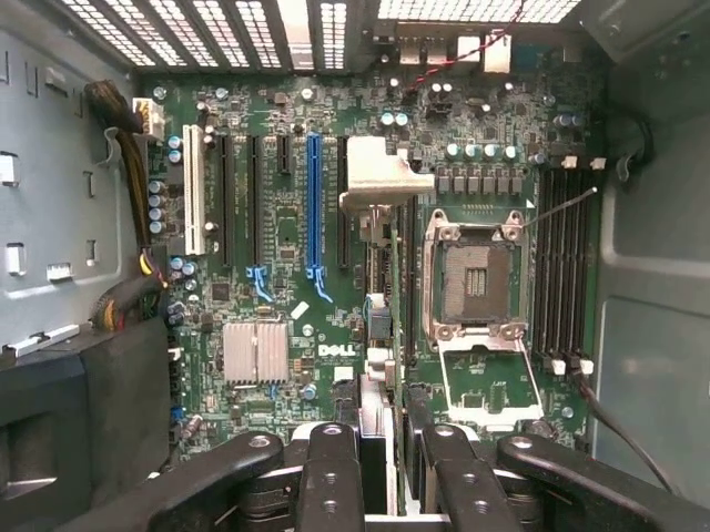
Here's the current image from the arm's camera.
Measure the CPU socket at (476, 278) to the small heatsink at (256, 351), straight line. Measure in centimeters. 16.5
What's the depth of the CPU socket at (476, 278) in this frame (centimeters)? 31.4
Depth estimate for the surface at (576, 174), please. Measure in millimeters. 309
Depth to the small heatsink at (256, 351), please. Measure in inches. 12.1
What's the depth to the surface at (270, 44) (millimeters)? 252
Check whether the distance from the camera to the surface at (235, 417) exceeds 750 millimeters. nope
